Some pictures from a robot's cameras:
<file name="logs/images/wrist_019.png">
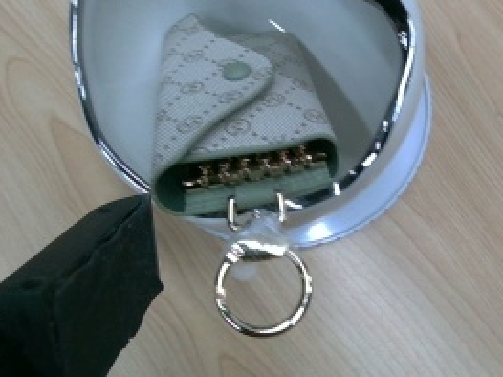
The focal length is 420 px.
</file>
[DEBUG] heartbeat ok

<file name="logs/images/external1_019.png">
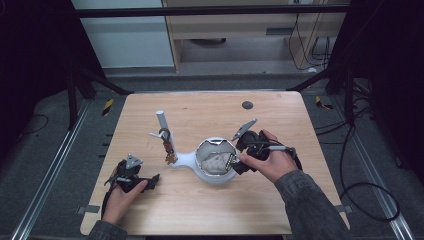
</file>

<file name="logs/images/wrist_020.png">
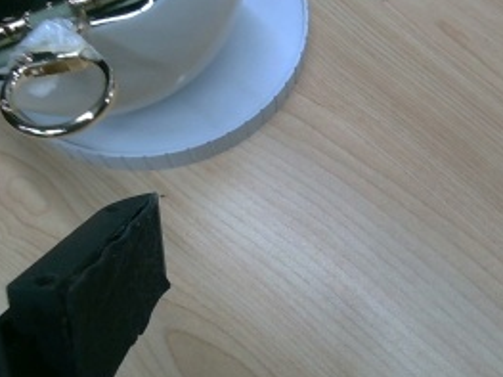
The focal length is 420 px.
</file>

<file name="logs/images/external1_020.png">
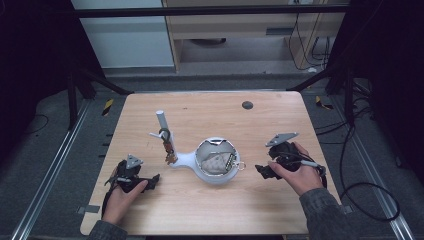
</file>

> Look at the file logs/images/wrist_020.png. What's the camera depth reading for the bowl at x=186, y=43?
15.1 centimetres
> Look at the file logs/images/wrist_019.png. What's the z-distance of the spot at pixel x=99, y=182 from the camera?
22.9 centimetres
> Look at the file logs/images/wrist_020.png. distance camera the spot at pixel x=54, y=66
11.8 centimetres
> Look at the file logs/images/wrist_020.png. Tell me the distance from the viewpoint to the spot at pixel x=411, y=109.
21.5 centimetres
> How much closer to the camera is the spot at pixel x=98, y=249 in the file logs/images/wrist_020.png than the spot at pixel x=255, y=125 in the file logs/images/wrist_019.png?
6.7 centimetres
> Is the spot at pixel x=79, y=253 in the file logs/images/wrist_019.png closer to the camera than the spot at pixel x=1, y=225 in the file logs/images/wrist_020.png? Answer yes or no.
yes
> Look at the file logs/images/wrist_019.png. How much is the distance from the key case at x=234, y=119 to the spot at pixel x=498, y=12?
21.6 centimetres
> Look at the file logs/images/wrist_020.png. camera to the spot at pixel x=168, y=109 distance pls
20.7 centimetres
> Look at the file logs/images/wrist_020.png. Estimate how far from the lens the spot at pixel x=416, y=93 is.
21.8 centimetres
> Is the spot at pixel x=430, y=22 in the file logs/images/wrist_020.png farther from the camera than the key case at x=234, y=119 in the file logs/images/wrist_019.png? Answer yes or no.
yes
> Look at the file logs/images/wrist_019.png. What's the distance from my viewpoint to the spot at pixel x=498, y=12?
25.0 centimetres
